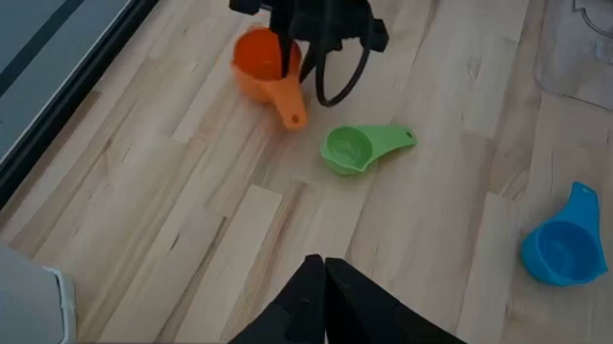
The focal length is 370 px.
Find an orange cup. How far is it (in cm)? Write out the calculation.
Position in the image: (258, 61)
Endpoints: (238, 82), (299, 76)
Apparent size = sqrt((299 - 238)**2 + (82 - 76)**2) = 61 px
Physical size ~ 7.6 cm
Depth = focal length * physical size / apparent size = 370 * 7.6 / 61 = 46.1 cm
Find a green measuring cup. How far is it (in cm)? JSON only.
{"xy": [355, 144], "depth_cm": 45.9}
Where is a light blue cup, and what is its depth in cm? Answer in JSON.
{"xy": [562, 257], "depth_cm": 41.2}
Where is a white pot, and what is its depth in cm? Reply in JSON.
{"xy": [22, 323], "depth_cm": 29.5}
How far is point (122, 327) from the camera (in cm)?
38.5
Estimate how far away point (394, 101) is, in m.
0.506
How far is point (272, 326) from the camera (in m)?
0.065
